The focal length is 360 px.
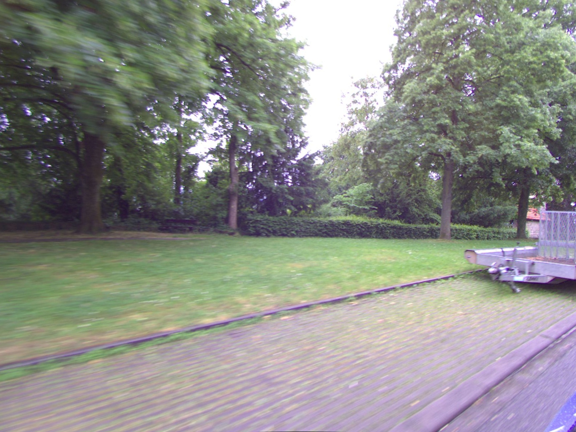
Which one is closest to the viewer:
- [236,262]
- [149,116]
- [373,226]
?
[149,116]

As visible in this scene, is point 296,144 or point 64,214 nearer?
point 64,214

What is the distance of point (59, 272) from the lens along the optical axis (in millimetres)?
5737

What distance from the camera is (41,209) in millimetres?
18358

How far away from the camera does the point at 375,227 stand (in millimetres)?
23947

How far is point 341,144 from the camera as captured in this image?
1185 inches

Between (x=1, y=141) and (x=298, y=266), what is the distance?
16.3 m

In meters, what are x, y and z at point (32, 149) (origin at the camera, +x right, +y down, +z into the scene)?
(-9.91, -2.50, 14.31)

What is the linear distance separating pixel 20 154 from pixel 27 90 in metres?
15.2

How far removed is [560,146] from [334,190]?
51.0 ft

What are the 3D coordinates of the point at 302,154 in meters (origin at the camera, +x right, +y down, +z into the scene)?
(0.92, -3.53, 21.52)

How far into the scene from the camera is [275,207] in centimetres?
2017

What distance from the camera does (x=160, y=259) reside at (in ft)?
23.8

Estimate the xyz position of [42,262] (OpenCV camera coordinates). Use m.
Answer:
(-4.09, 0.75, 6.14)

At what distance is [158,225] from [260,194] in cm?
574

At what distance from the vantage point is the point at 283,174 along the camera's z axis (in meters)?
21.7

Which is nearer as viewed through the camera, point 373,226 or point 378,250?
point 378,250

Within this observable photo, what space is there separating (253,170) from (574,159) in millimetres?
16992

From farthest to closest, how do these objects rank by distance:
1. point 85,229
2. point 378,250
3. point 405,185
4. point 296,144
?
point 405,185
point 296,144
point 85,229
point 378,250

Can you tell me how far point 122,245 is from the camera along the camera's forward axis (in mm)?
9649

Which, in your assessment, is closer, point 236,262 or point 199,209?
point 236,262

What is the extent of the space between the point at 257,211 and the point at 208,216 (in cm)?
271

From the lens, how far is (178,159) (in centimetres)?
2316
